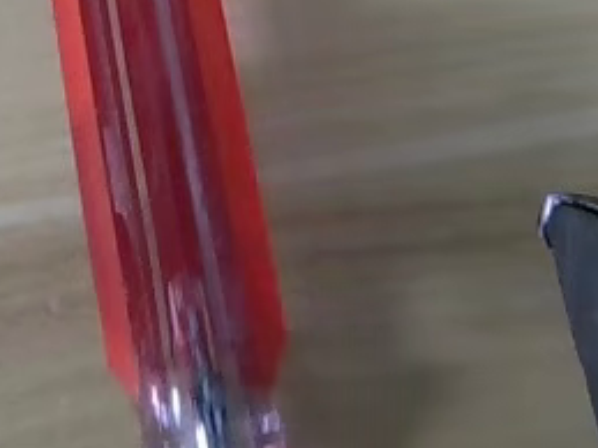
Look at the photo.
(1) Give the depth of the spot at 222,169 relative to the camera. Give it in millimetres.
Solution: about 118 millimetres
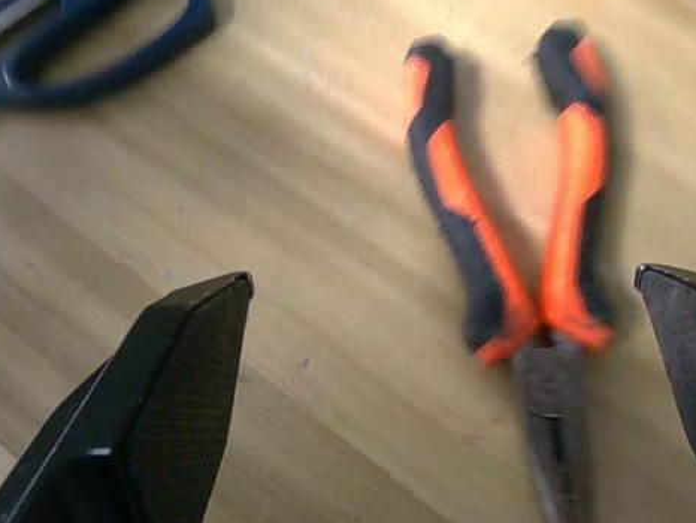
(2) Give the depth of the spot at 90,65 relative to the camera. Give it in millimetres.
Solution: about 188 millimetres
